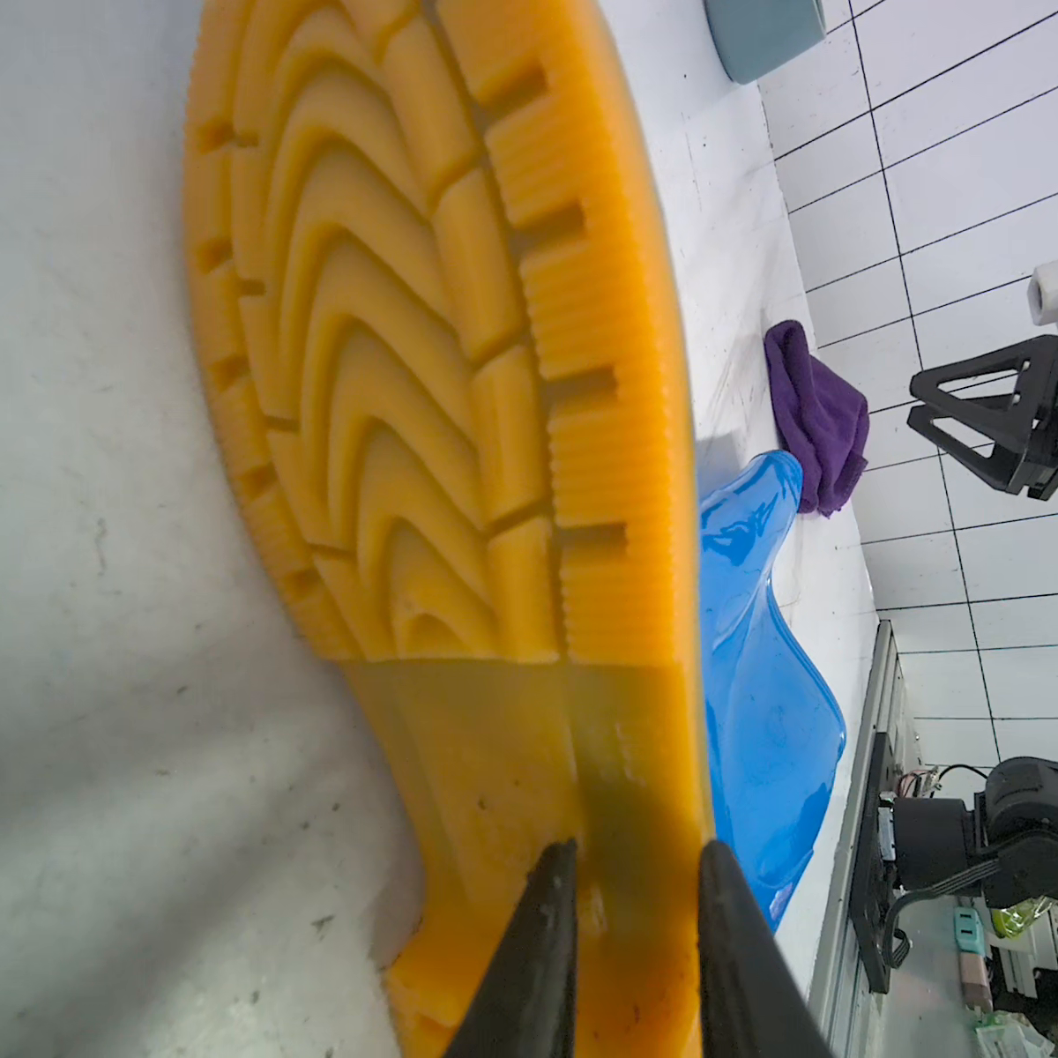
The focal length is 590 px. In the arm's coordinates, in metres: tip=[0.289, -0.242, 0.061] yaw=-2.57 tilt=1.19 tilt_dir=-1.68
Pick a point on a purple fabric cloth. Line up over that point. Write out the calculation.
Purple fabric cloth: at (815, 402)
Going straight down, the gripper lands at: (468, 850)
Gap right in the image ≈ 0.304 m
Gap up in the image ≈ 0.237 m
Image right, in the arm's axes = (cos(yaw), sin(yaw)) = (cos(-2.57), sin(-2.57)) = (-0.841, -0.541)
Image up, in the arm's axes = (-sin(yaw), cos(yaw)) = (0.541, -0.841)
Move = gap right * image right + gap up * image up = 0.304 * (-0.841, -0.541) + 0.237 * (0.541, -0.841) = (-0.127, -0.364) m
Target = tip + move = (0.289, -0.242) + (-0.127, -0.364) = (0.162, -0.606) m
Length of the move = sqrt((-0.127)^2 + (-0.364)^2) = 0.386 m
Lined up before moving (within 0.02 m)? 0.386 >= 0.02, so no
